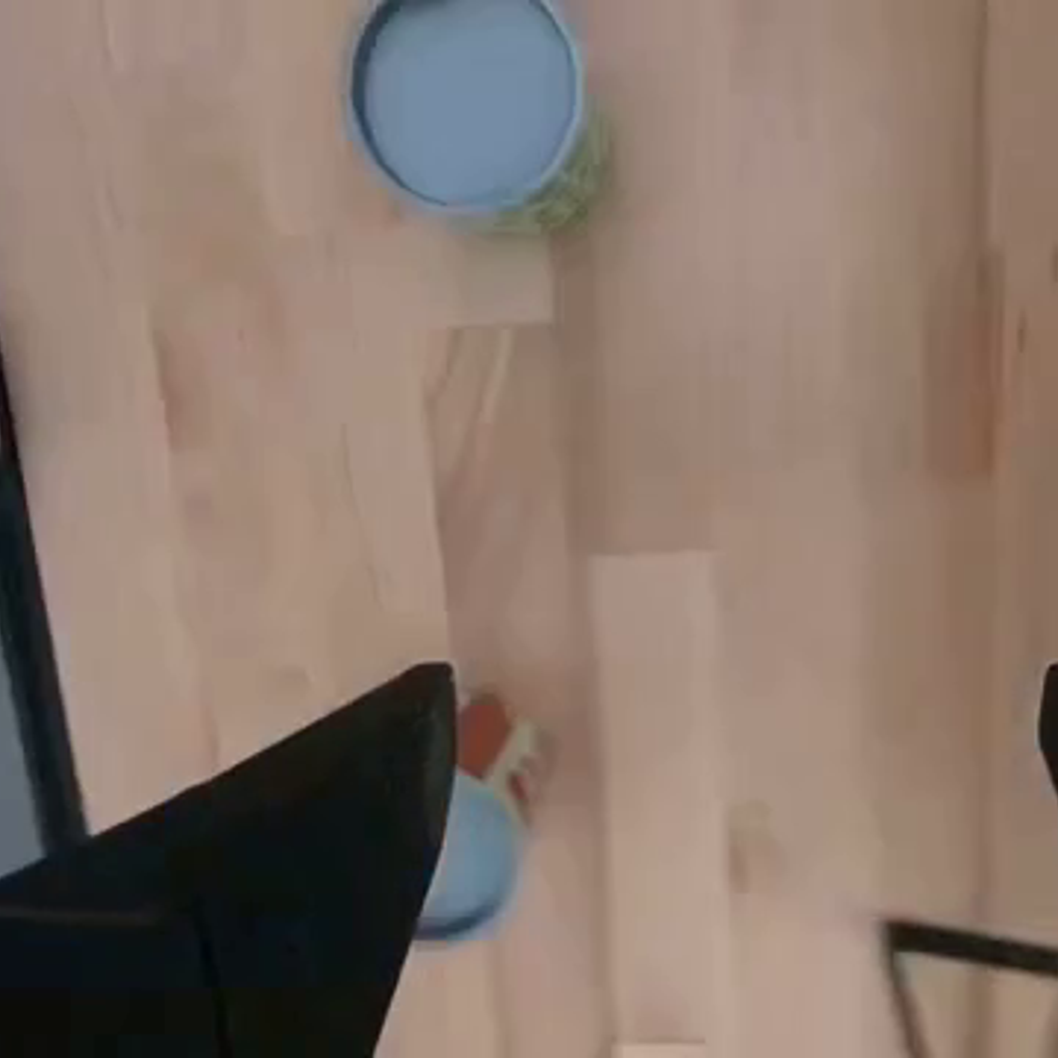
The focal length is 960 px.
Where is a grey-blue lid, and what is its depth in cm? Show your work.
Location: (462, 83)
Endpoints: (354, 104), (580, 104)
Apparent size = 580 − 354 = 226 px
Physical size ≈ 6.1 cm
Depth = focal length × physical size / apparent size = 960 × 6.1 / 226 = 25.9 cm
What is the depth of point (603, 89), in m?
0.297
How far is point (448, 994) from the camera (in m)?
0.361
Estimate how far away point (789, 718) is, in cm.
33.1
